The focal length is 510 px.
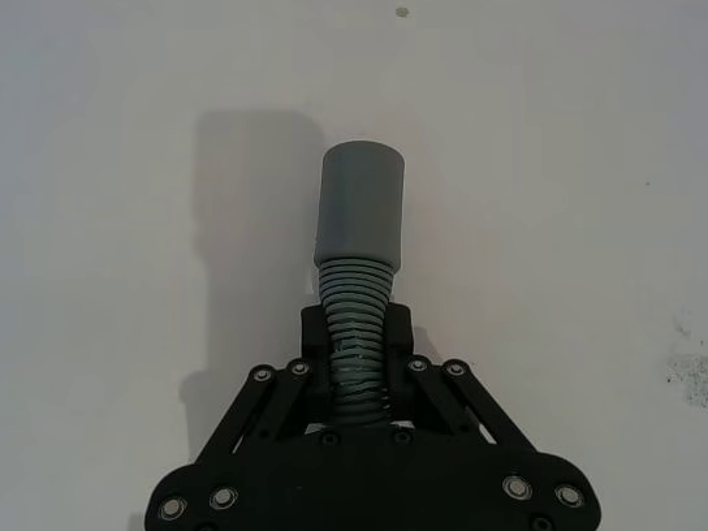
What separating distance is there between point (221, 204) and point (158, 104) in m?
0.060

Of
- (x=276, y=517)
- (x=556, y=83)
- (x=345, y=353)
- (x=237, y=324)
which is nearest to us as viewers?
(x=276, y=517)

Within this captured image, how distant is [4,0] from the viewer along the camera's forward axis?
23.9cm

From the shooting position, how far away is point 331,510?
10.3 centimetres

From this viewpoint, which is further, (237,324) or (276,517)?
(237,324)

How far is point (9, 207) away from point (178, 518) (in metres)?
0.161

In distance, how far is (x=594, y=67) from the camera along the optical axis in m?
0.218

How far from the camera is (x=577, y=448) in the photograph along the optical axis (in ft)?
0.515

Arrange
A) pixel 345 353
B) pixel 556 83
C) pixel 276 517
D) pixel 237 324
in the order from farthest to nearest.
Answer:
pixel 556 83
pixel 237 324
pixel 345 353
pixel 276 517

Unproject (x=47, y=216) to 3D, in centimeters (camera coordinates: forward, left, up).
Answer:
(19.9, 12.3, 2.0)

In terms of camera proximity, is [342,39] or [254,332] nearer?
[254,332]

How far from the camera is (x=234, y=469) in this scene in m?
0.113

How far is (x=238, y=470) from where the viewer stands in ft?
0.370

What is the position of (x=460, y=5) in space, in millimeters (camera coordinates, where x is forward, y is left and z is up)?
(235, -49, 120)

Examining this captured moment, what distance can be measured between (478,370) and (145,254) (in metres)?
0.129

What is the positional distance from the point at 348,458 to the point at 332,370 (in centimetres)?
4.4

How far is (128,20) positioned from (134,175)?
86 mm

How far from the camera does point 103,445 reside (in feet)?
0.558

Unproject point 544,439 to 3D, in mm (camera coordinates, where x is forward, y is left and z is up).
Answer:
(159, -58, -53)

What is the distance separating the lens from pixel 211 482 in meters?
0.110

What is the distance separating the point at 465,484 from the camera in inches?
4.27

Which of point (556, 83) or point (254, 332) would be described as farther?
point (556, 83)
